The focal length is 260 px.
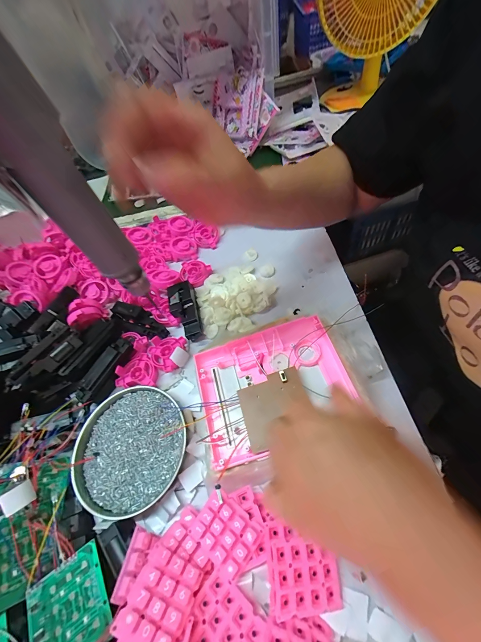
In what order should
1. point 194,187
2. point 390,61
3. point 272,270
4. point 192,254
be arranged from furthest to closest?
point 390,61 → point 192,254 → point 272,270 → point 194,187

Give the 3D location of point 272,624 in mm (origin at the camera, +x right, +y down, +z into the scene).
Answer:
(26, 242, 209)

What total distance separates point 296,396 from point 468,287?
175 mm

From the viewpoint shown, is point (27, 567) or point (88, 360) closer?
point (27, 567)

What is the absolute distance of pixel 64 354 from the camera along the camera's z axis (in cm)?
35.6

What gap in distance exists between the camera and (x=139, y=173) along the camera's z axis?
0.504 feet

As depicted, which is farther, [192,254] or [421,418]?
[192,254]

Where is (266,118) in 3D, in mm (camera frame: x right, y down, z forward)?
(57, -445, 576)

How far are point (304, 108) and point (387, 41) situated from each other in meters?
0.181

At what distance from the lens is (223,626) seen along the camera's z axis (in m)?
0.215

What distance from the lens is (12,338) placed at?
37.4cm

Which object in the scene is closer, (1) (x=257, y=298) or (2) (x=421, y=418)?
(2) (x=421, y=418)

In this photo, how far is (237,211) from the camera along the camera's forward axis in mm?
210

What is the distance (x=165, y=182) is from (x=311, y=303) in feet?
0.913

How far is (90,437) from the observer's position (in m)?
0.327

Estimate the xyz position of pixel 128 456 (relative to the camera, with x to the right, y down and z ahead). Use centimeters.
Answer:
(-13.2, 16.0, 30.9)

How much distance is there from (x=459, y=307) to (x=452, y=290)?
0.56 inches

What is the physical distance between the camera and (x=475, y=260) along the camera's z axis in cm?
18.8

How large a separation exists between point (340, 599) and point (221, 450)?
154 millimetres

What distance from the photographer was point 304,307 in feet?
1.271

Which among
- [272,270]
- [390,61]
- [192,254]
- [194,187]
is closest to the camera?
[194,187]

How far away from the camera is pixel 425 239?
0.904m

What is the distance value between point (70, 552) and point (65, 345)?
228mm
